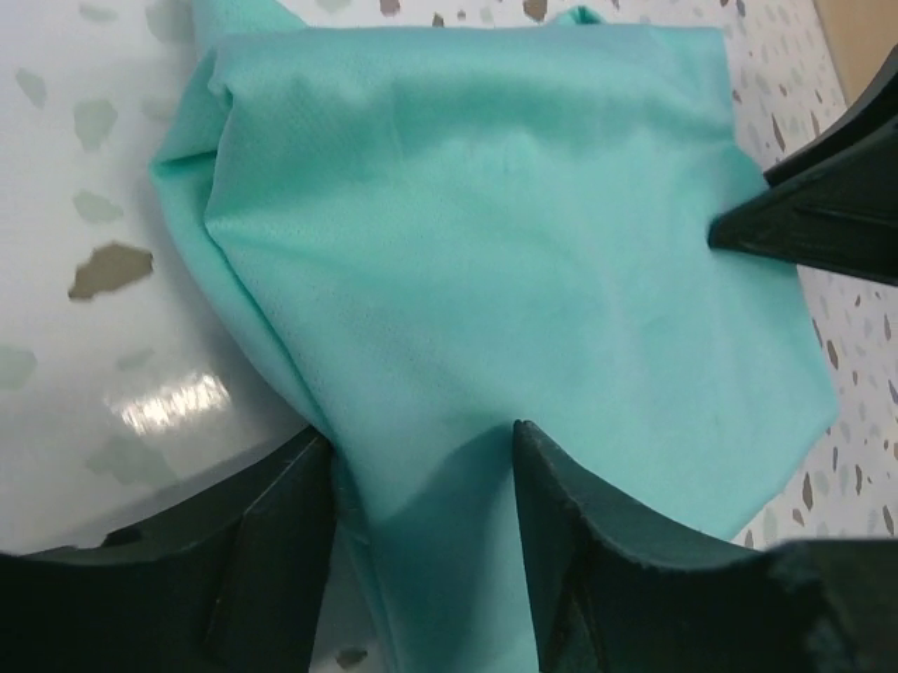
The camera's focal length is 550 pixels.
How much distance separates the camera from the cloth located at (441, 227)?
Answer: roughly 6.5 inches
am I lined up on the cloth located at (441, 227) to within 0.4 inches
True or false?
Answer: false
